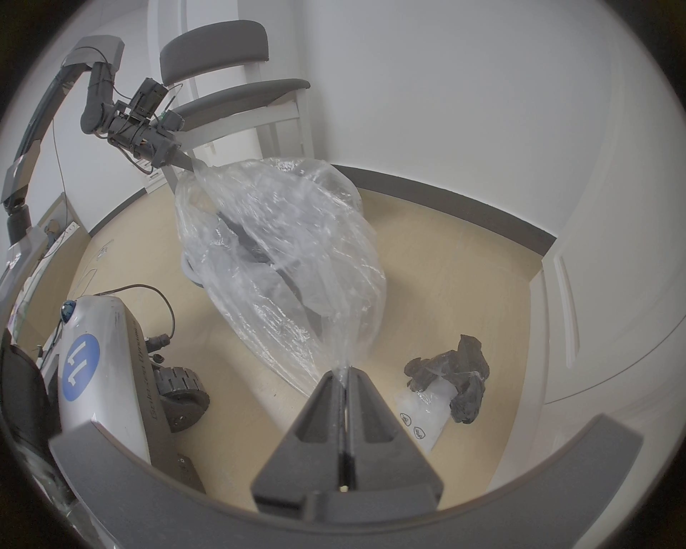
Which one is closer up, the spot at pixel column 403, row 301 or the spot at pixel column 475, row 201?
=> It looks like the spot at pixel column 403, row 301 is nearer.
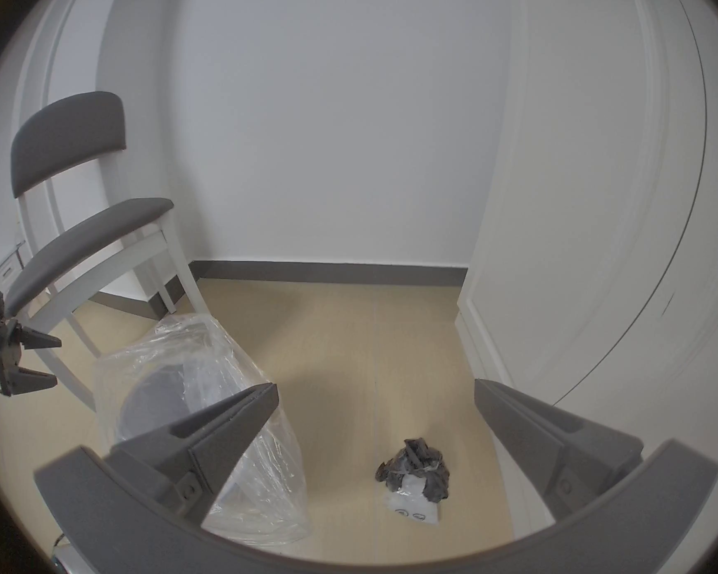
Which one is closer up, the spot at pixel column 499, row 170 or the spot at pixel column 454, row 203?
=> It looks like the spot at pixel column 499, row 170 is nearer.
